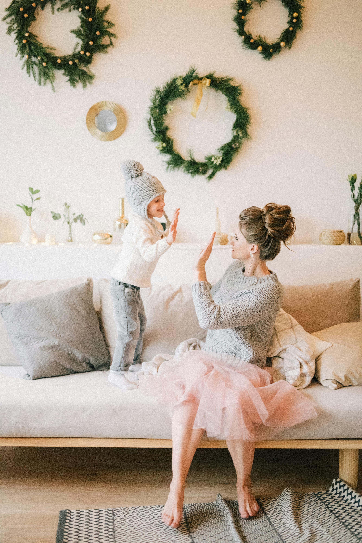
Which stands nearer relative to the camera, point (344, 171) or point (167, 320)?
point (167, 320)

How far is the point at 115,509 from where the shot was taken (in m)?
1.67

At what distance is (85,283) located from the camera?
2307mm

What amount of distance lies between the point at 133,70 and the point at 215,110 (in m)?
0.60

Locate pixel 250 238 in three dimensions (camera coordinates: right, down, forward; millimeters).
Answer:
(299, -140, 1827)

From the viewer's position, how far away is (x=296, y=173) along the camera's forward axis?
9.48ft

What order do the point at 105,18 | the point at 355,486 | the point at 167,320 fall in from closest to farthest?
1. the point at 355,486
2. the point at 167,320
3. the point at 105,18

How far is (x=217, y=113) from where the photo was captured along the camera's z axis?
9.34 ft

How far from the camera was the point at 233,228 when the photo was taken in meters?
2.93

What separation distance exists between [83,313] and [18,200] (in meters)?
1.17

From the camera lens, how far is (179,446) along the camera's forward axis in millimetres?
1594

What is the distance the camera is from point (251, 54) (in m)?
2.80

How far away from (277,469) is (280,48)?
2493 millimetres

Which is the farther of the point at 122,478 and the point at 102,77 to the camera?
the point at 102,77

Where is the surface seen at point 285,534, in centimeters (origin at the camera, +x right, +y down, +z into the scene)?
(37, 94, 152)

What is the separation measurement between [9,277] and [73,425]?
126cm

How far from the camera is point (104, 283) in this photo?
7.60 ft

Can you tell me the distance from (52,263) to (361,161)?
2.15 meters

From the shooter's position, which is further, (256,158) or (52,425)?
(256,158)

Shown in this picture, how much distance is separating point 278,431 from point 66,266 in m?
1.62

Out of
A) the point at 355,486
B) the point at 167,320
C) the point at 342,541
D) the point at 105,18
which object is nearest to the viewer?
the point at 342,541

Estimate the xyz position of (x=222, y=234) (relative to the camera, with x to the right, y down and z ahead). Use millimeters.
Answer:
(258, -232, 2689)

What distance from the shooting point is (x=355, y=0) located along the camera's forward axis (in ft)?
9.12
